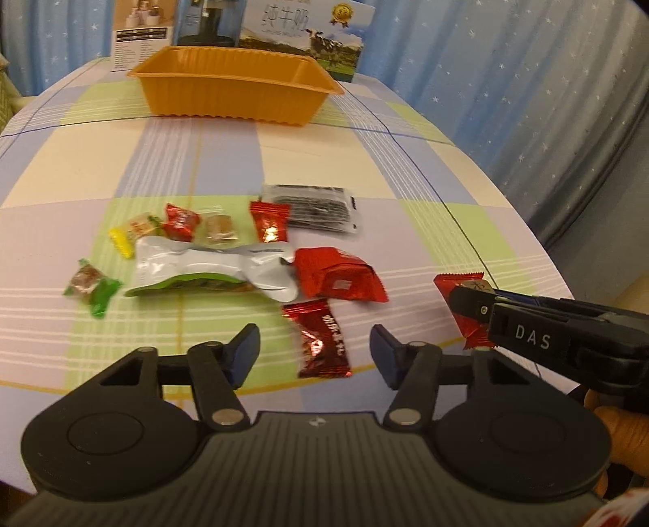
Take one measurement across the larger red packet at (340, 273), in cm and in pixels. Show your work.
True size ≈ 3.4 cm
Endpoints: (339, 299), (342, 251)
Size in the image = √((342 - 339)² + (299 - 251)²) = 48 px
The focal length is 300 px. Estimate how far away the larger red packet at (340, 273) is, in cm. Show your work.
Distance = focal length × true size / size in the image = 300 × 3.4 / 48 = 21.2 cm
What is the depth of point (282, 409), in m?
0.156
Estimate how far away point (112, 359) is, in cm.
14.3
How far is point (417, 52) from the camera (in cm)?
70.0
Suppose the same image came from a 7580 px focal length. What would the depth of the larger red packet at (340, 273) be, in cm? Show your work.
Distance = focal length × true size / size in the image = 7580 × 3.4 / 48 = 536.9 cm
